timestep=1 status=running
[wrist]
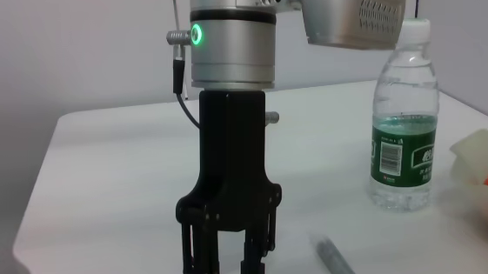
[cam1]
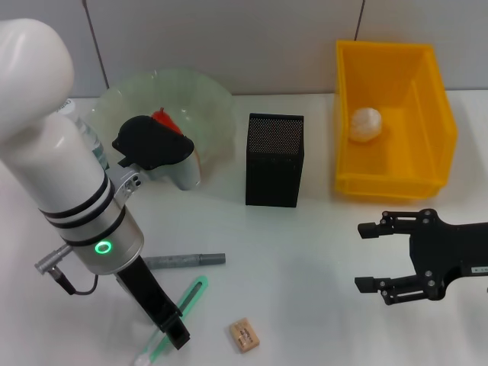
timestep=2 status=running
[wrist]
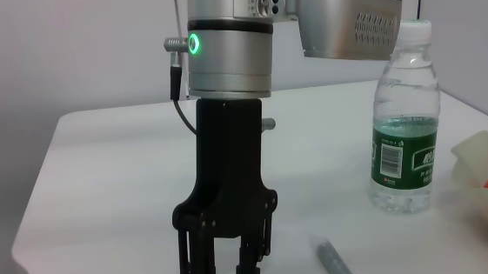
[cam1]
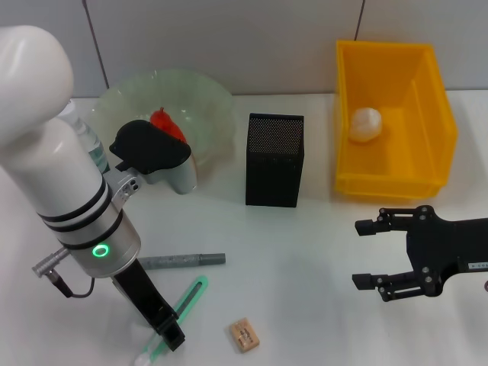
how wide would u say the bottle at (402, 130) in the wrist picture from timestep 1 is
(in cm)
5.9 cm or so.
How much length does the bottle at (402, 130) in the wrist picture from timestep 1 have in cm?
Roughly 18.0 cm at its longest.
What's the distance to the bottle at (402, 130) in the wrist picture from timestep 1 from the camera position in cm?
It's 48.4 cm away.
